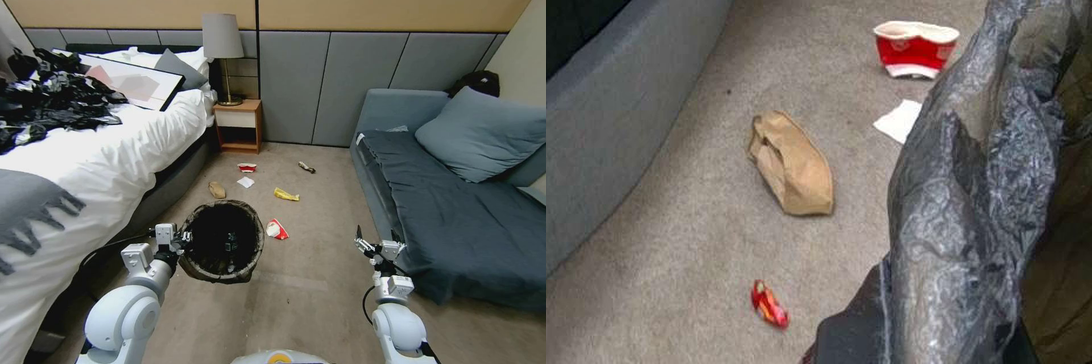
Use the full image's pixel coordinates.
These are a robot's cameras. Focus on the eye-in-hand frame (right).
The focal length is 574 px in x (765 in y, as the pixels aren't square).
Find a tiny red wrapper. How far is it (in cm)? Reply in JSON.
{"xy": [769, 302], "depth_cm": 75.1}
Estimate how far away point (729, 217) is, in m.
0.862
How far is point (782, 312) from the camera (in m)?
0.745
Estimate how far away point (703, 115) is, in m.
1.019
